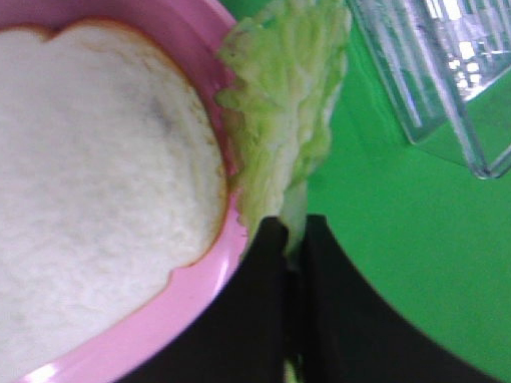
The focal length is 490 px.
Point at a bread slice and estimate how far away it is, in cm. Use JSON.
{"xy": [98, 194], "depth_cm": 15.6}
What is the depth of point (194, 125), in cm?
17.2
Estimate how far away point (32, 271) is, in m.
0.152
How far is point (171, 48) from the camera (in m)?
0.174
